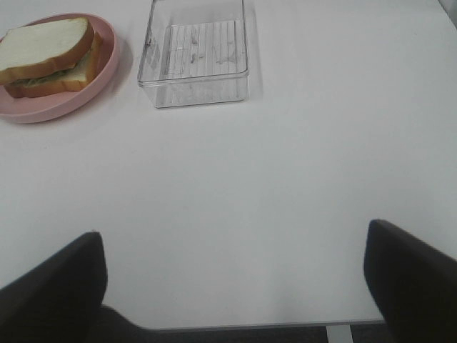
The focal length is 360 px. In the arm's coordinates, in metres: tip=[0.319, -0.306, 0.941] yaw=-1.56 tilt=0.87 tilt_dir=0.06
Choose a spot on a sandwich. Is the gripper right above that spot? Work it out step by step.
Sandwich: at (48, 58)
Going straight down, the gripper lands at: (235, 314)
Error right in the picture ≈ -0.233 m
Error up in the picture ≈ 0.303 m
Picture right, in the arm's axes = (cos(yaw), sin(yaw)) = (cos(-1.56), sin(-1.56)) = (0.011, -1.000)
Picture up, in the arm's axes = (-sin(yaw), cos(yaw)) = (1.000, 0.011)
Move = error right × picture right + error up × picture up = -0.233 × (0.011, -1.000) + 0.303 × (1.000, 0.011) = (0.300, 0.236) m
Target = tip + move = (0.319, -0.306) + (0.300, 0.236) = (0.619, -0.070) m
Distance to move = √(0.300² + 0.236²) = 0.382 m
Lined up (within 0.02 m)? 0.382 ≥ 0.02, so no
